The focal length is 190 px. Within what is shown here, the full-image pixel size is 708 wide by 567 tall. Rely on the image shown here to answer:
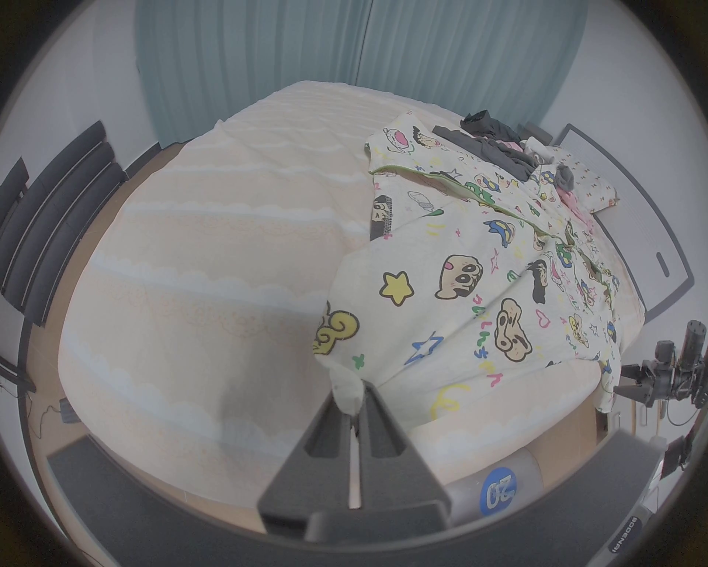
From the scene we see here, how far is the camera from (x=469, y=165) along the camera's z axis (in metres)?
0.277

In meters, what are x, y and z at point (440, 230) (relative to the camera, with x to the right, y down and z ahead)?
(0.071, -0.042, 0.144)

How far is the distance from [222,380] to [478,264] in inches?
7.21

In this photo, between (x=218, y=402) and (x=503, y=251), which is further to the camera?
(x=503, y=251)

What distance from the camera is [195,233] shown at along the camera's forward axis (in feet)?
0.414

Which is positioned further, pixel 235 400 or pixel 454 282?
pixel 454 282

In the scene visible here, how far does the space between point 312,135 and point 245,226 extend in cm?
22.9

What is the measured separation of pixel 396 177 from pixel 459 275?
14.8cm

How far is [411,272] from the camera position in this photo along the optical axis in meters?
0.122

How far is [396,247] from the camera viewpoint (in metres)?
0.130

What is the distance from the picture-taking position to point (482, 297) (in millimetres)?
118

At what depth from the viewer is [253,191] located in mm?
162

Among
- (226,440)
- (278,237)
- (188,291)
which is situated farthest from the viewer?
(278,237)

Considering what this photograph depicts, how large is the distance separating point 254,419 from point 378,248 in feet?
0.408

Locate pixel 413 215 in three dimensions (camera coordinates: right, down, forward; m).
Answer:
(0.058, -0.064, 0.173)

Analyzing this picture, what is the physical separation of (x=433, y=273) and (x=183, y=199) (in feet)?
0.800

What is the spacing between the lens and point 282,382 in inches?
3.50

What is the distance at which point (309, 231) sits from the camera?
0.145 m

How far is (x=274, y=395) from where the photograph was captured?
0.085 meters

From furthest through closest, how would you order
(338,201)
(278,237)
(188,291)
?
(338,201) > (278,237) > (188,291)

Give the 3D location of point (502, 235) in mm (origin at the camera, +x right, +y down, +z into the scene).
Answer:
(143, -45, 152)

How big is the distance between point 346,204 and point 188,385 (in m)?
0.180

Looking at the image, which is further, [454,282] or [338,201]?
[338,201]
